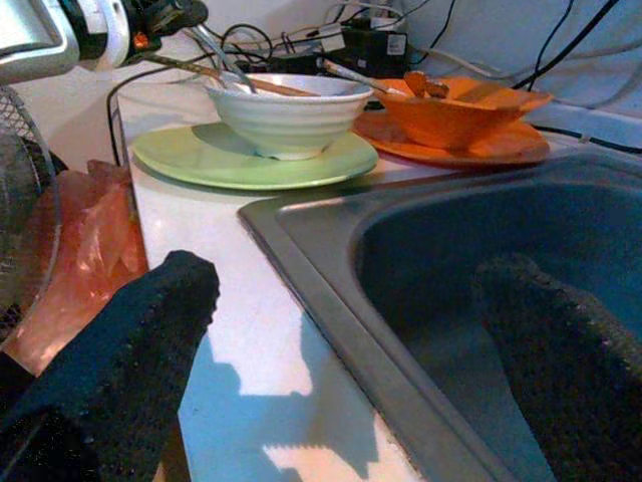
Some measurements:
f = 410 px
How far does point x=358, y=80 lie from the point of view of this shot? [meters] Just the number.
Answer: 0.411
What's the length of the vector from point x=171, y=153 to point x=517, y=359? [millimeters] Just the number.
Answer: 374
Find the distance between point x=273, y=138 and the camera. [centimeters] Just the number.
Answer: 35.5
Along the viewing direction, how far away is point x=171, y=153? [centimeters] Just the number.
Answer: 39.0
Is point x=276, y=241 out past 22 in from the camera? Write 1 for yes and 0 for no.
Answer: 0
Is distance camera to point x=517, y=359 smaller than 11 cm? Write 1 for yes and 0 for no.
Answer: 1
